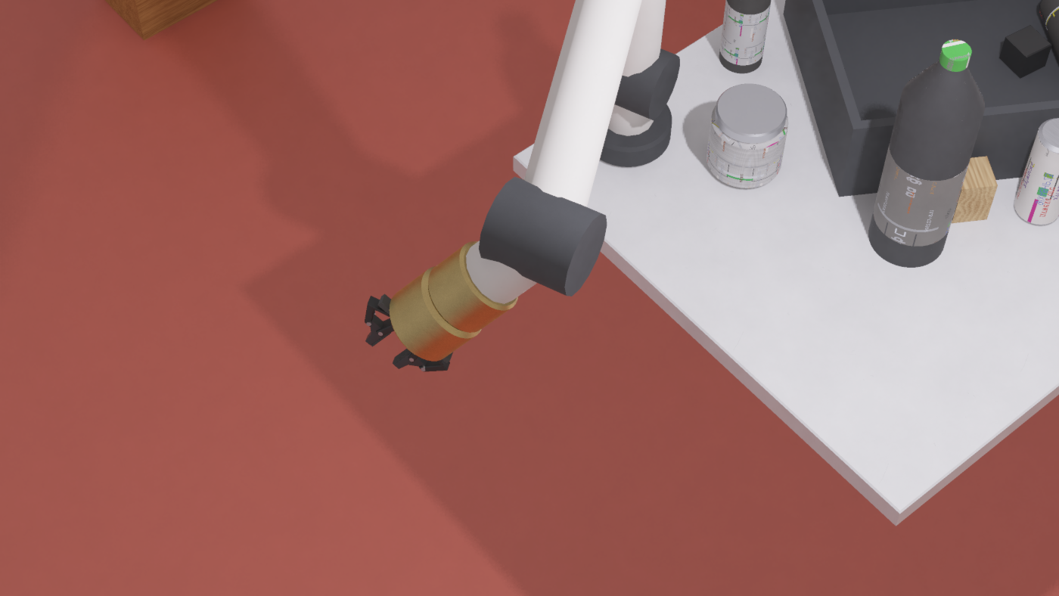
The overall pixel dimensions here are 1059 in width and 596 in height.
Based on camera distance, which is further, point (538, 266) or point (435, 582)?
point (435, 582)

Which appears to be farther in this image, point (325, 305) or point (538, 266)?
point (325, 305)

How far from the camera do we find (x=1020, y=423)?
208.2 cm

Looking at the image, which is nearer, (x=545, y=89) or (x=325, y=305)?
(x=325, y=305)

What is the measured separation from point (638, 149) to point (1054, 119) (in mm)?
470

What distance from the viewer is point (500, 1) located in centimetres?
360.4

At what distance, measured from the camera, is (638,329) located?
3.160 meters

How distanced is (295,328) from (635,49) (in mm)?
1187

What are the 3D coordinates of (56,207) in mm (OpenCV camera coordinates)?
(-818, -156, 3304)

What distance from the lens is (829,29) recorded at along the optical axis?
87.92 inches

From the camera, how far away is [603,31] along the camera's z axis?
178.3 cm

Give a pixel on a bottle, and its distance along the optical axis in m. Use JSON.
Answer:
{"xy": [927, 160], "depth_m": 2.030}

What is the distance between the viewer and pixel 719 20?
3578 mm

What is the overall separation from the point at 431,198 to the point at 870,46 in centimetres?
112.3

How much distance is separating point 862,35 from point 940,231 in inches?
14.17

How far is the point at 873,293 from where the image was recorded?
2.157 metres

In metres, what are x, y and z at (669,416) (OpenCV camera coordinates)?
(0.223, 0.189, 3.060)

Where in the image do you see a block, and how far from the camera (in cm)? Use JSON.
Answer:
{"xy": [976, 192], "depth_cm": 217.6}

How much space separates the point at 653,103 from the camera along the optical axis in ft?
7.143
